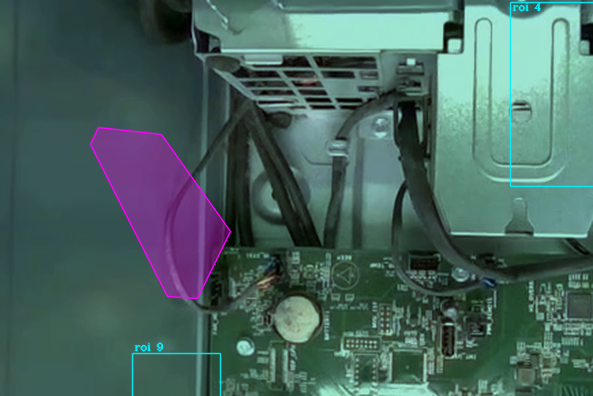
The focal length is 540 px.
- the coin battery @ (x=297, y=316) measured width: 0.8 inches
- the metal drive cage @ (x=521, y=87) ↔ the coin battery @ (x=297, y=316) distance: 5.3 inches
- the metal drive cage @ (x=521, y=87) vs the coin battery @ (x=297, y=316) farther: the coin battery
